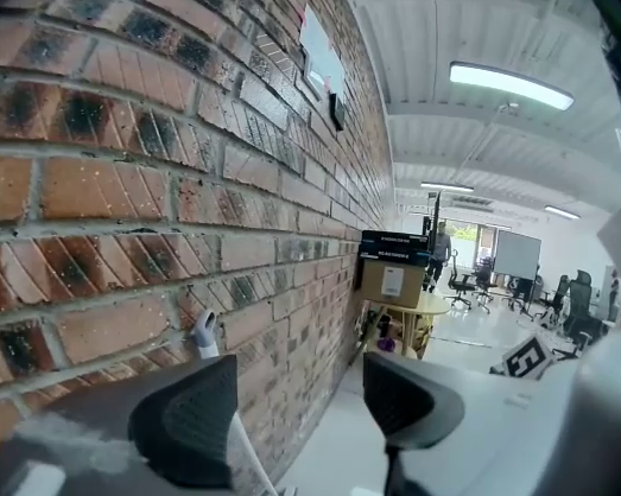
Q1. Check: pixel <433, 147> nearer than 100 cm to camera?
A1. No.

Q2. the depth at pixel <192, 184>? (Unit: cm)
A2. Approx. 16.6 cm.

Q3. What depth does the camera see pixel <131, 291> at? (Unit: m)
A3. Approx. 0.115 m.

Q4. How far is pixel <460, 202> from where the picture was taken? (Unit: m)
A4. Approx. 4.438 m.

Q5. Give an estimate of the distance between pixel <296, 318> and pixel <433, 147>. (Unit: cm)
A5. Approx. 376.5 cm.

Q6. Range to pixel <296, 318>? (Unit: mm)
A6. Approx. 407 mm.

